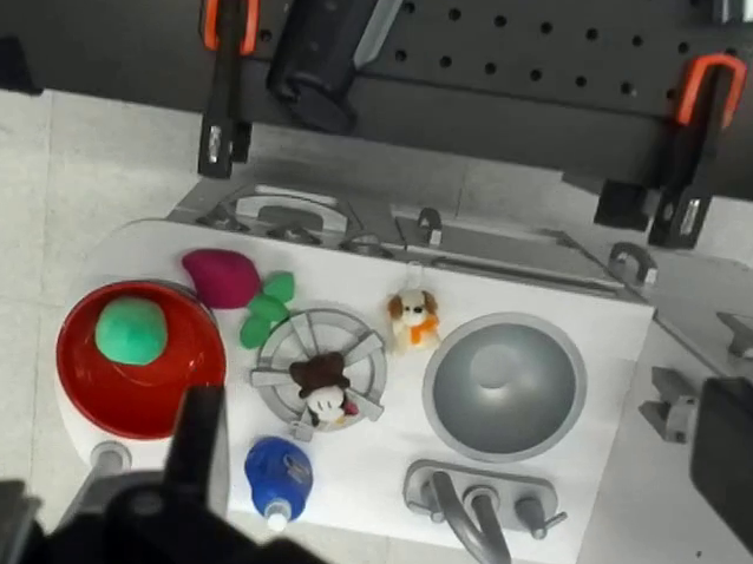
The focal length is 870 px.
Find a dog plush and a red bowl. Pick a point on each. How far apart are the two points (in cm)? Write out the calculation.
Dog plush: at (412, 305), depth: about 85.2 cm
Red bowl: at (124, 397), depth: about 88.9 cm
Difference in the image plane: about 30.6 cm
Depth difference = 88.9 - 85.2 = 3.7 cm
Distance = sqrt(difference in the image plane^2 + depth difference^2) = sqrt(30.6^2 + 3.7^2) = 30.8 cm
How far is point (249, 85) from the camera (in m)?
0.495
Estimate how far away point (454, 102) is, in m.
0.493
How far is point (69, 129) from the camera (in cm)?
130.2
